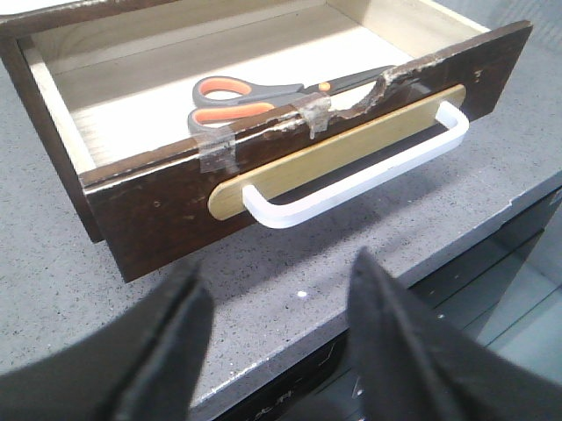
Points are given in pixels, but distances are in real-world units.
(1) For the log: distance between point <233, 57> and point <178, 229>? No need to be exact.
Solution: 0.22 m
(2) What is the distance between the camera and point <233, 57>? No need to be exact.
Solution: 0.40 m
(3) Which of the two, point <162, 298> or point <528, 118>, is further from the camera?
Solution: Point <528, 118>
